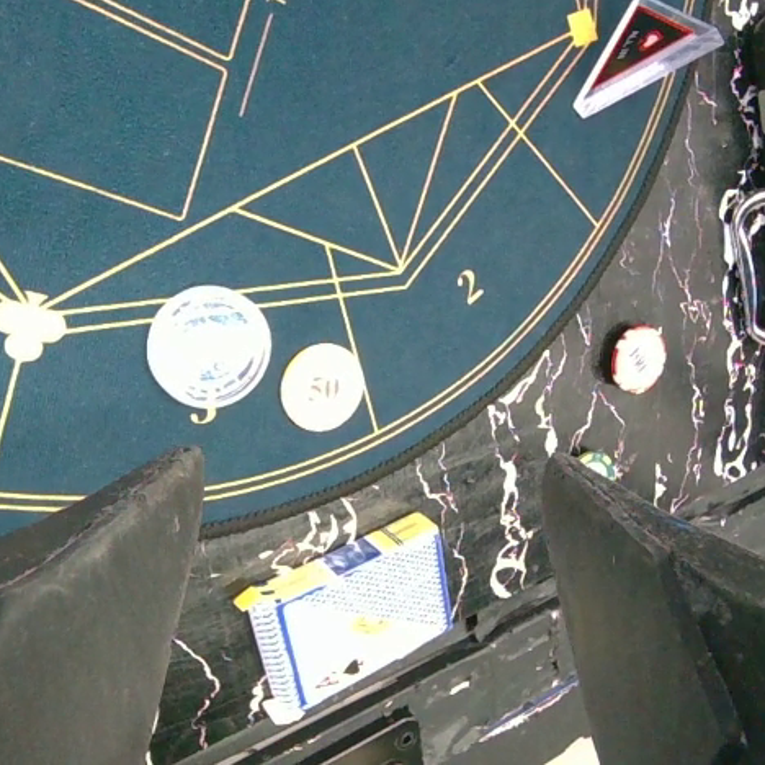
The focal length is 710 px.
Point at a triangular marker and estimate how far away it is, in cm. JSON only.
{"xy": [664, 38], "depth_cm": 34.3}
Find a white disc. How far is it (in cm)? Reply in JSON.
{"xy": [322, 380], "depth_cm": 32.0}
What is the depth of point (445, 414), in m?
0.362
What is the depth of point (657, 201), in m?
0.415
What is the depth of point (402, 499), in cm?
36.9
